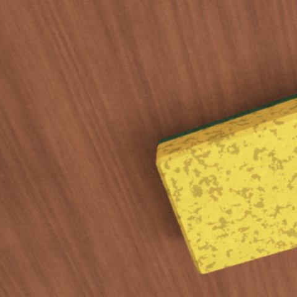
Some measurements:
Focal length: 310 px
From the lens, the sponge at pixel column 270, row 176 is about 13.9 cm away.
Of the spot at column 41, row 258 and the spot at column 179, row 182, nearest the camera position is the spot at column 179, row 182.
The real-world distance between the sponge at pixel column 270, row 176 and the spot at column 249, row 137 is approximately 2.1 cm.
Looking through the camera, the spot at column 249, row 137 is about 13.4 cm away.
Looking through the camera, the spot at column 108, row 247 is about 19.1 cm away.
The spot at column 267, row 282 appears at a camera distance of 19.6 cm.
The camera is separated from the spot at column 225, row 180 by 14.1 cm.
